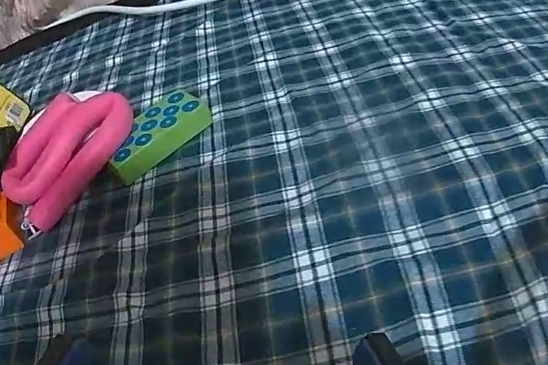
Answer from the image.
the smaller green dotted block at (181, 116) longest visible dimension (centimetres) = 6
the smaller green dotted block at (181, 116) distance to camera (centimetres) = 24
